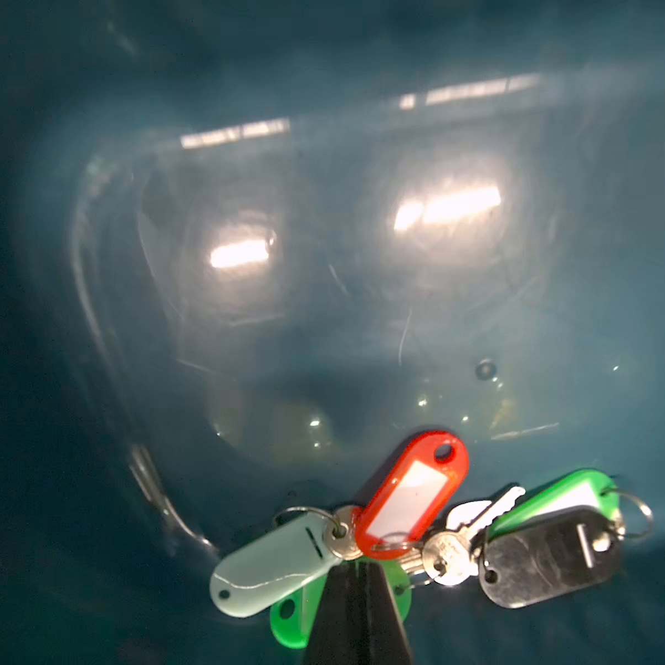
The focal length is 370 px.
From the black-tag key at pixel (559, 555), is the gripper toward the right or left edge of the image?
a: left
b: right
a
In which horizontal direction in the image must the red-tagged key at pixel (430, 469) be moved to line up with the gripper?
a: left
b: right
a
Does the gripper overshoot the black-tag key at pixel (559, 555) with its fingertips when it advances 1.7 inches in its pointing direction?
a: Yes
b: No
a
